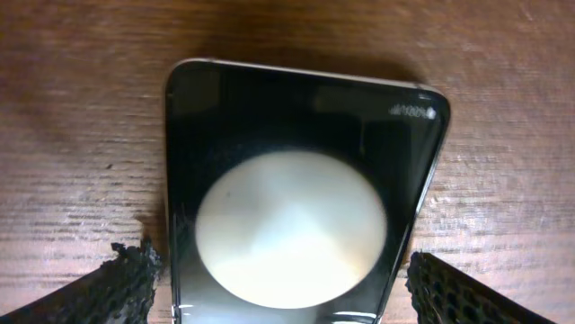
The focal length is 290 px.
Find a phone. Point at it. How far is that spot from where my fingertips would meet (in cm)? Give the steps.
Where the fingertips would meet: pixel (284, 265), depth ≈ 9.5 cm
Phone: pixel (248, 109), depth ≈ 7.1 cm
Forward = object depth − fingertip depth = 7.1 − 9.5 = -2.4 cm
Right of the fingertips ≈ -0.9 cm
Down from the fingertips ≈ -4.7 cm
Total distance = √(forward² + right² + down²) = √((-2.4)² + (-0.9)² + (-4.7)²) = 5.4 cm
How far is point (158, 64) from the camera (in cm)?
7.1
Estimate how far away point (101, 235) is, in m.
0.090
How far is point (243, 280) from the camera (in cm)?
8.8
